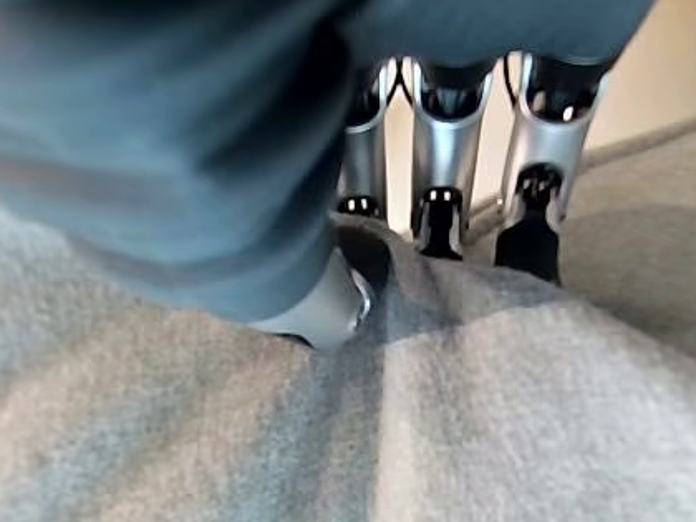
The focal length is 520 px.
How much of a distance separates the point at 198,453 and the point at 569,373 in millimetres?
65

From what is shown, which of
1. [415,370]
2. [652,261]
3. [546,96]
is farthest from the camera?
[652,261]

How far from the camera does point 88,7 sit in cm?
4.4

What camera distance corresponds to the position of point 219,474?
0.08 m

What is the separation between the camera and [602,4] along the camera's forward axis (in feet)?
0.24

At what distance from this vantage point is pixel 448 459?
83mm

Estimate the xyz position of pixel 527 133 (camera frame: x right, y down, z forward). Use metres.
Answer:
(0.040, -0.027, 0.122)

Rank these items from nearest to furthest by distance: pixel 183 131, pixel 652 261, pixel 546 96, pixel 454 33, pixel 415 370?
pixel 183 131 → pixel 454 33 → pixel 415 370 → pixel 546 96 → pixel 652 261

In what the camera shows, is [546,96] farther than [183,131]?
Yes

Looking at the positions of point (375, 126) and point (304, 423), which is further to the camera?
point (375, 126)

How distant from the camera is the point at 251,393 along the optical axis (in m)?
0.09

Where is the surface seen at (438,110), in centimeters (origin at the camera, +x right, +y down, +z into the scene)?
(2.1, -3.4, 12.6)

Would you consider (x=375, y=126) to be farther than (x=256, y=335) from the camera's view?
Yes

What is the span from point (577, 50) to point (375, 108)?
46 millimetres

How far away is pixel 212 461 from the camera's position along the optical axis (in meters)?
0.08

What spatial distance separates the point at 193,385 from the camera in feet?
0.29

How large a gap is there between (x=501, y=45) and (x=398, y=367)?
52 millimetres

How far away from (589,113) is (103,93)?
0.10 meters

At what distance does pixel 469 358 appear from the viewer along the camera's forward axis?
93 mm

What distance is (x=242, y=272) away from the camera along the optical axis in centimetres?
6.9

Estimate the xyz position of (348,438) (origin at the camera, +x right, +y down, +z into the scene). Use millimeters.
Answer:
(0, 31, 87)

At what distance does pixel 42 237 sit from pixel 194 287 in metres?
0.04

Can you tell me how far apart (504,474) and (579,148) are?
76mm
